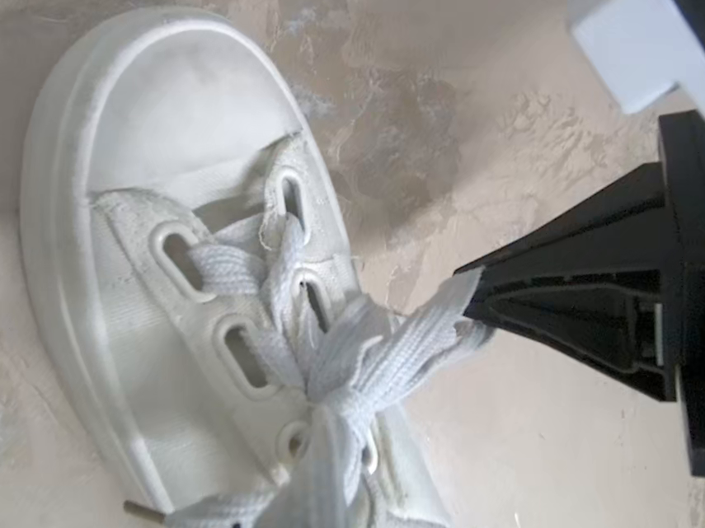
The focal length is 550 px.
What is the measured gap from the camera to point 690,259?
6.03 inches

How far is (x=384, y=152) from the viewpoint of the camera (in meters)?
0.260

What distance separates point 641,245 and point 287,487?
0.397 feet

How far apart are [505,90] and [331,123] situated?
11.9 centimetres

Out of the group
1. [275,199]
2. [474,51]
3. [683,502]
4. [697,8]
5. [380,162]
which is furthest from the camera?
[683,502]

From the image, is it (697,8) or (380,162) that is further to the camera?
(380,162)

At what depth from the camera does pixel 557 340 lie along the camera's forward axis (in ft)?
0.660

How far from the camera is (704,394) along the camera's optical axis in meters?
0.170

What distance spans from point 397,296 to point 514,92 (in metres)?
0.139

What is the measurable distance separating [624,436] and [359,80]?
0.853 ft

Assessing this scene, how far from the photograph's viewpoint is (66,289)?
15.2 centimetres

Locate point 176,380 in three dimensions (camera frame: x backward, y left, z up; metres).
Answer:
(-0.153, 0.049, -0.030)

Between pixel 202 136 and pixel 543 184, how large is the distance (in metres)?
0.223

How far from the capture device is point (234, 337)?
6.04 inches

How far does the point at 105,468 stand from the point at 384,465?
3.88 inches

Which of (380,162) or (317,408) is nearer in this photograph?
(317,408)

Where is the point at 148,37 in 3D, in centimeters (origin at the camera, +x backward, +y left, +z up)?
(-15.4, 5.8, 6.0)

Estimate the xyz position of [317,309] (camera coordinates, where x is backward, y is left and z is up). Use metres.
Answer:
(-0.164, 0.011, -0.012)

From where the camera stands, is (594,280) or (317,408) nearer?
(317,408)

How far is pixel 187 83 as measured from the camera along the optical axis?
15.9 cm

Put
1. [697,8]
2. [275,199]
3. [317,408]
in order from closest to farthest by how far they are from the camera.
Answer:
[697,8]
[317,408]
[275,199]

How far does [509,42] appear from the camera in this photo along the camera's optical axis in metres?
0.315

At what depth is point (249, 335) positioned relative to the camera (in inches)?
5.95
